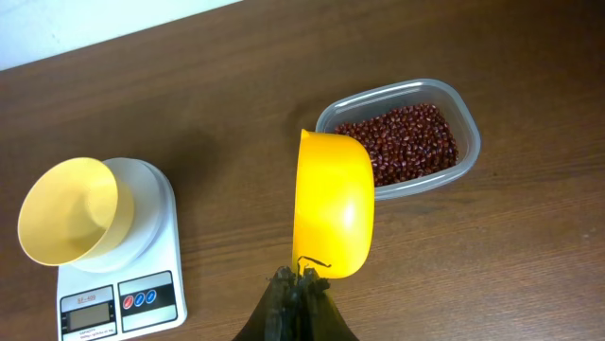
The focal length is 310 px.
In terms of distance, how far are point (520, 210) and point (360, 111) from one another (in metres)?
0.212

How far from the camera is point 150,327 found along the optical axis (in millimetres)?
343

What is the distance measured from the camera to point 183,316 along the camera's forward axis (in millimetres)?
343

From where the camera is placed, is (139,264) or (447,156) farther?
(139,264)

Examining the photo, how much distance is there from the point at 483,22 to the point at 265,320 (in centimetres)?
52.7

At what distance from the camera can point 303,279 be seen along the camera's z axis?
0.270ft

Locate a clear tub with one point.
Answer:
(470, 123)

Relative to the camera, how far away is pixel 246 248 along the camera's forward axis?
373mm

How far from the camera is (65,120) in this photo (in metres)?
0.488

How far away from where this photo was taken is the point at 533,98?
1.274 feet

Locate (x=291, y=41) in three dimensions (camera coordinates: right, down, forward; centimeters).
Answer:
(-1.3, -20.1, 47.9)

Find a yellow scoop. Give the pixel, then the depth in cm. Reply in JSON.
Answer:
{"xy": [333, 205], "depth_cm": 9.9}

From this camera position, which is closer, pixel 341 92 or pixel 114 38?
pixel 341 92

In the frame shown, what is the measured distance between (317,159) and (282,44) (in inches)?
16.59

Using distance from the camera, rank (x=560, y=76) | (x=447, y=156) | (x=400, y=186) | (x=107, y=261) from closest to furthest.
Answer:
1. (x=400, y=186)
2. (x=447, y=156)
3. (x=107, y=261)
4. (x=560, y=76)

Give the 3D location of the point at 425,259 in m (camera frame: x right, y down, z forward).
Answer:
(0.140, 0.099, 0.340)

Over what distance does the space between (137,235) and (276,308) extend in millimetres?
350

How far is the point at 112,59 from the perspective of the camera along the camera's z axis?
52.1cm

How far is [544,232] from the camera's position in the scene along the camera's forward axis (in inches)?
13.08
